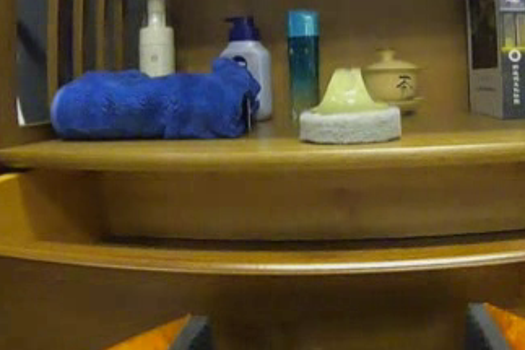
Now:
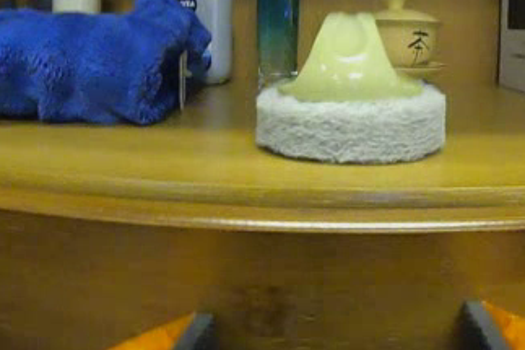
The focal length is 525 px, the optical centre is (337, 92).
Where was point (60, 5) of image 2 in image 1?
[147, 67]
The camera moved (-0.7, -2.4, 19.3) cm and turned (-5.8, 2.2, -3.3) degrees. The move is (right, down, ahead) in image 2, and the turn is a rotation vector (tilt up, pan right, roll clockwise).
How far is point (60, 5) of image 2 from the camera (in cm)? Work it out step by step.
Match in image 1: (147, 67)
Lens distortion: too large to triangulate
Estimated depth ≈ 45.0 cm
